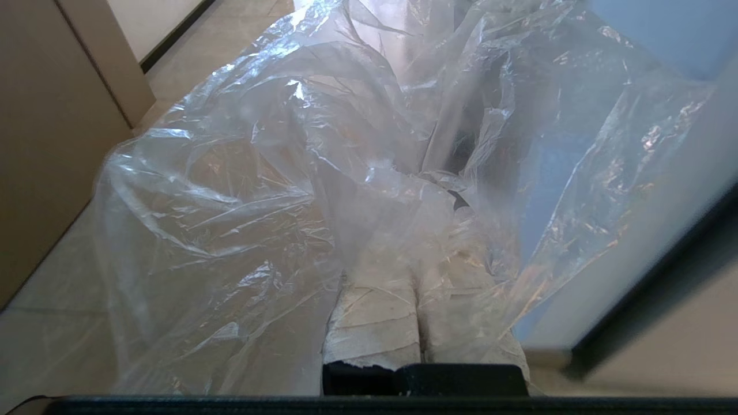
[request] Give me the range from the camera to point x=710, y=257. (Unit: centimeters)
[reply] About 38.6 cm.
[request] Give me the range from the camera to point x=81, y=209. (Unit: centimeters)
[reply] About 100.1 cm.
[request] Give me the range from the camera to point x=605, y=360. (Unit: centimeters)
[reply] About 57.9 cm.
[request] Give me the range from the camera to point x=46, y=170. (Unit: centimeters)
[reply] About 90.1 cm.
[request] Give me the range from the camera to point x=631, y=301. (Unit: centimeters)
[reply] About 49.8 cm.
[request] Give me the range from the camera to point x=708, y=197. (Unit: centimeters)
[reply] About 36.9 cm.
